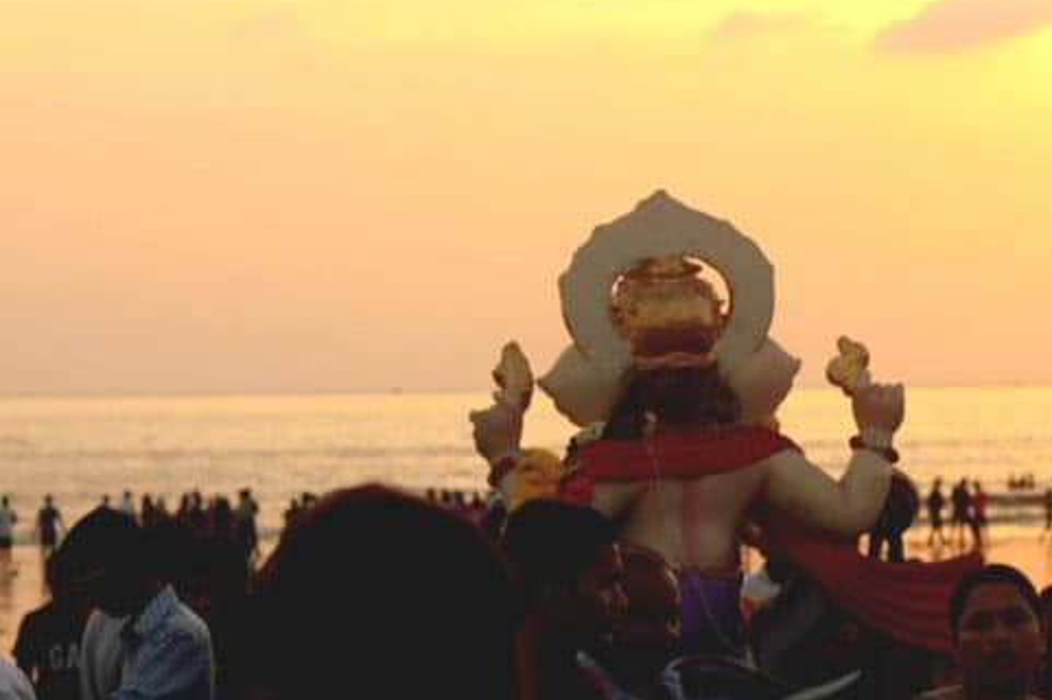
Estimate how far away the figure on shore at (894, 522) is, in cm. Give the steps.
Edges: (903, 472), (878, 559)
Physical size: about 34.4 cm
Apparent size = sqrt((903 - 878)^2 + (559 - 472)^2) = 91 px
Focal length: about 2480 px
Distance = focal length * physical size / apparent size = 2480 * 34.4 / 91 = 937.5 cm
